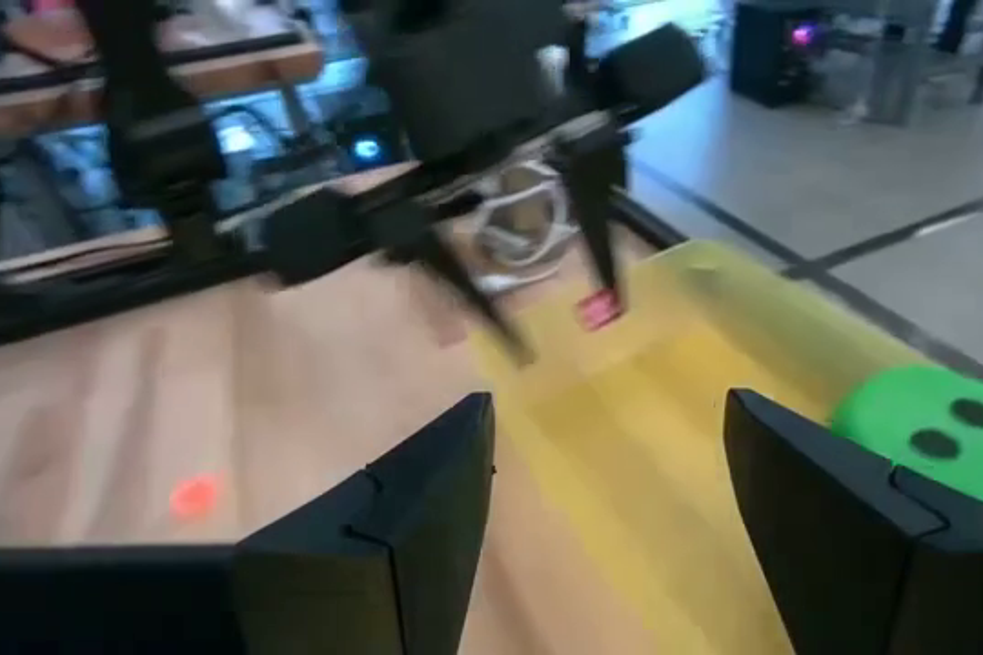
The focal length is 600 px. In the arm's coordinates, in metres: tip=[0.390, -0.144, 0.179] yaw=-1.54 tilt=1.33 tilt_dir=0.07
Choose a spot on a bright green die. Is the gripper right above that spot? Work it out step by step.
Bright green die: at (923, 415)
Going straight down, the gripper lands: below the image
Gap right in the image ≈ 0.125 m
Gap up in the image ≈ 0.103 m
Image right, in the arm's axes = (cos(yaw), sin(yaw)) = (cos(-1.54), sin(-1.54)) = (0.031, -1.000)
Image up, in the arm's axes = (-sin(yaw), cos(yaw)) = (1.000, 0.031)
Move = gap right · image right + gap up · image up = 0.125 · (0.031, -1.000) + 0.103 · (1.000, 0.031) = (0.107, -0.122) m
Goal = tip + move = (0.390, -0.144) + (0.107, -0.122) = (0.497, -0.266) m
Distance to move = √(0.107² + (-0.122)²) = 0.162 m
Lined up (within 0.02 m)? 0.162 ≥ 0.02, so no
